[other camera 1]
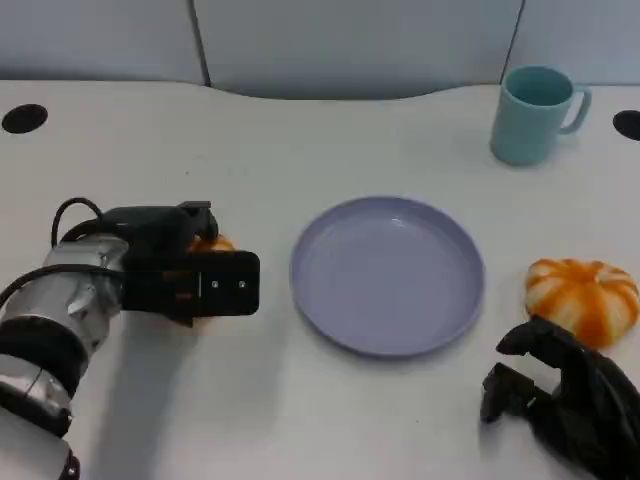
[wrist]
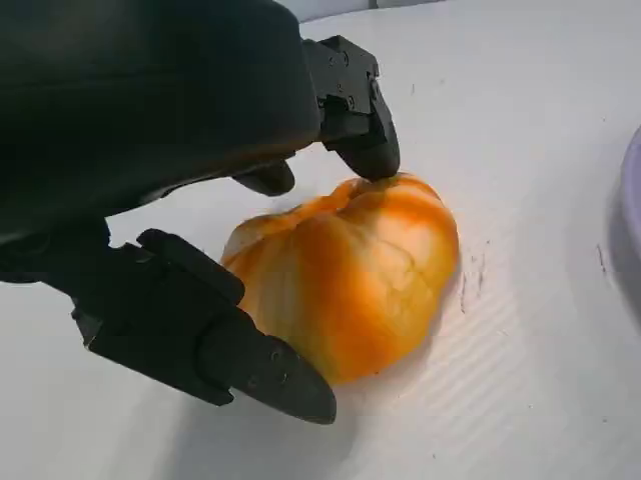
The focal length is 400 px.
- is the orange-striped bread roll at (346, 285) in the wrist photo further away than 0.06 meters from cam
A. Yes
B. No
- A
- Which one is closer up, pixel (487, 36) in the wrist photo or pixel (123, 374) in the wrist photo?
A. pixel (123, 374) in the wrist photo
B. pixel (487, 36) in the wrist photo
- A
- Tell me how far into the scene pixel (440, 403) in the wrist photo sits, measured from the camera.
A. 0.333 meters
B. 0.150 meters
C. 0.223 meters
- B
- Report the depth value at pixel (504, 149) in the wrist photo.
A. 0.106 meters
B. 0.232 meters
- B
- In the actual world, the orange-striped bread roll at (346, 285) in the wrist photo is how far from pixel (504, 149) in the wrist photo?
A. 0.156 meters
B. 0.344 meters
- A
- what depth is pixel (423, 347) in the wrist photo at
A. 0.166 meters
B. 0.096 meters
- A
